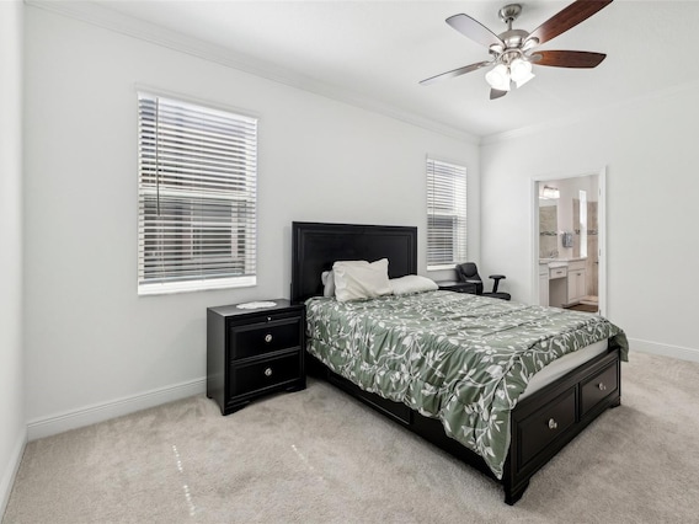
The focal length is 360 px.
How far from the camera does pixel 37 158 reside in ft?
7.49

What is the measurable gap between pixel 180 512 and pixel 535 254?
4.79 m

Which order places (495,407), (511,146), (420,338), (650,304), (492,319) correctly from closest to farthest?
1. (495,407)
2. (420,338)
3. (492,319)
4. (650,304)
5. (511,146)

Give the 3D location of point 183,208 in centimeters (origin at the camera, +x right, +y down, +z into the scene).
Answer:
(-129, -42, 283)

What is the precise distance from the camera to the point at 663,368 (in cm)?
326

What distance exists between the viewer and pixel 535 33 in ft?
6.99

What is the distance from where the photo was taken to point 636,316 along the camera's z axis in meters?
3.83

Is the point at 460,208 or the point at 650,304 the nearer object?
the point at 650,304

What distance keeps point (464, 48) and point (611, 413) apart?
2.97m

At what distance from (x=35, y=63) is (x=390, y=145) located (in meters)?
3.12

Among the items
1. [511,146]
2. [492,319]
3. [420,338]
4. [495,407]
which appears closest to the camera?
[495,407]

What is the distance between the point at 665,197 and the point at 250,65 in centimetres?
432

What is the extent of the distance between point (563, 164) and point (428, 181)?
1695mm

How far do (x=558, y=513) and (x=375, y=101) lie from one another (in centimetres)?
385

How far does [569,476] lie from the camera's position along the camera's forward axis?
1.78 metres

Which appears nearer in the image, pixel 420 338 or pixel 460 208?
pixel 420 338

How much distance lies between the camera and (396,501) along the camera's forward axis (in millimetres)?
1654

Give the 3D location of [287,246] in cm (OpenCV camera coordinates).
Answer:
(-58, -15, 337)

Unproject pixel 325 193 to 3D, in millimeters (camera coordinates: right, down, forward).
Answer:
(-242, -700, 3643)

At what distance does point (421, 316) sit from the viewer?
2.57m

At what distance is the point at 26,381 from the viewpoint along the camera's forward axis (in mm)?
2263

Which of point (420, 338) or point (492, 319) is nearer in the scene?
point (420, 338)

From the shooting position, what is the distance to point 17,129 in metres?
2.08
